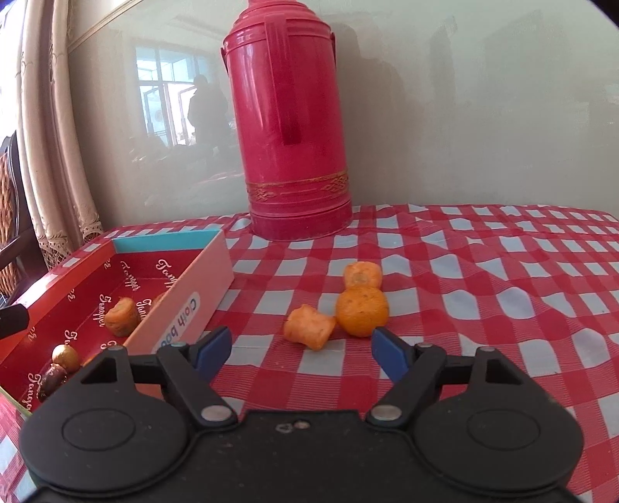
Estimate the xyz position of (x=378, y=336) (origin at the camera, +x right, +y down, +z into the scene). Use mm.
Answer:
(34, 33, 123)

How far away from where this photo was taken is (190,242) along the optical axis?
0.289 meters

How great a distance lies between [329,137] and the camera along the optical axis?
0.334 metres

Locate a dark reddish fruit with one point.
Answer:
(52, 380)

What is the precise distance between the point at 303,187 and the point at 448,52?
341 mm

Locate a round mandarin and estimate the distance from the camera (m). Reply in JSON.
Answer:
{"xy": [361, 311], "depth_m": 0.188}

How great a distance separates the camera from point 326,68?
295 mm

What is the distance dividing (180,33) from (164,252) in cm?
44.6

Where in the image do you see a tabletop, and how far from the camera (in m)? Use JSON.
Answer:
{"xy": [483, 271], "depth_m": 0.243}

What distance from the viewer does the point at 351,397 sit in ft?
0.515

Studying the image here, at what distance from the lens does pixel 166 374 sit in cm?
7.2

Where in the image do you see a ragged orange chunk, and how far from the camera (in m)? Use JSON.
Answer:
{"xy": [309, 327], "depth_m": 0.189}

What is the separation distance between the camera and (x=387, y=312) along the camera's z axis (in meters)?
0.194

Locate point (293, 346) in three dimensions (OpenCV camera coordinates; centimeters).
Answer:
(-0.6, 6.1, 20.3)

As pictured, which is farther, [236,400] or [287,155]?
[287,155]

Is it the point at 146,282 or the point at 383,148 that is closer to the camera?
the point at 146,282

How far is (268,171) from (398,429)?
33.2 centimetres

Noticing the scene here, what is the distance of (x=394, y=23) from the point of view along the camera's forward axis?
32.5 centimetres

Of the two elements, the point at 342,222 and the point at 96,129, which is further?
the point at 96,129

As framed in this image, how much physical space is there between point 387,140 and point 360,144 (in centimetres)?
4.5

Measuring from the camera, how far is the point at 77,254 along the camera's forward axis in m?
0.452
